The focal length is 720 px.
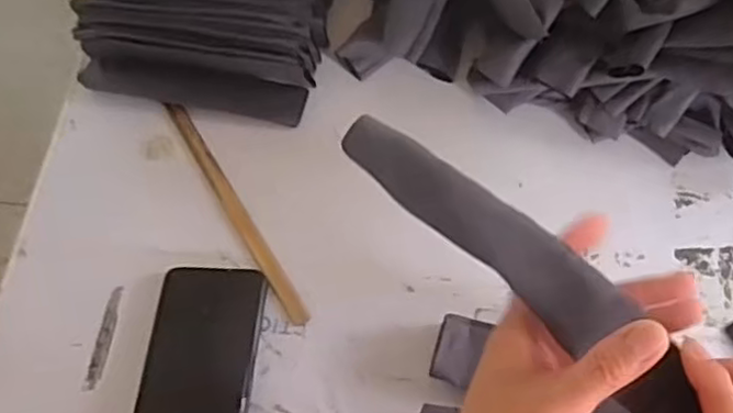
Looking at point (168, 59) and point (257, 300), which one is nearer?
point (257, 300)

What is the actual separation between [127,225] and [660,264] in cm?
42.8

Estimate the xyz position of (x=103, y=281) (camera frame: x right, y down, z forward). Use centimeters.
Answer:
(-20.0, 6.2, 60.1)

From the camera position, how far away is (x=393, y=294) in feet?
1.864

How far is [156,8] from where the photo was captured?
66.5cm

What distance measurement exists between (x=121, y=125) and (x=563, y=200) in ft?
1.233

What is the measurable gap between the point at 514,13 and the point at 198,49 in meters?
0.273

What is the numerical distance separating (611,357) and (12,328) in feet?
1.553

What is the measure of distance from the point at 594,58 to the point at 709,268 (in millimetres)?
189

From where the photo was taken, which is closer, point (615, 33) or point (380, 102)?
point (615, 33)

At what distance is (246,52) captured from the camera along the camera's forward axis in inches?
26.02

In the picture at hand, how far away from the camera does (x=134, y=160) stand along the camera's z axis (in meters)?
0.643

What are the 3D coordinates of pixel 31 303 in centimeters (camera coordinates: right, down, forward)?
(-25.1, 7.8, 59.6)

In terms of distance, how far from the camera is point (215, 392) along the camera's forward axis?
0.545m

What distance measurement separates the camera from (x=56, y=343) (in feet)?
1.906

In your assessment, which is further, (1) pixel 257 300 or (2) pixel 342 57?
(2) pixel 342 57

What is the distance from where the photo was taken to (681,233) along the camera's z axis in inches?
21.89

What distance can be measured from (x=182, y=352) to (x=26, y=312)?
0.413 feet

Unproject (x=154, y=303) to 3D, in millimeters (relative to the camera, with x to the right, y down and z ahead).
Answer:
(-159, 77, 582)

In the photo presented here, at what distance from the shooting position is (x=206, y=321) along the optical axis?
22.56 inches

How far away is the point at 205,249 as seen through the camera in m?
0.604
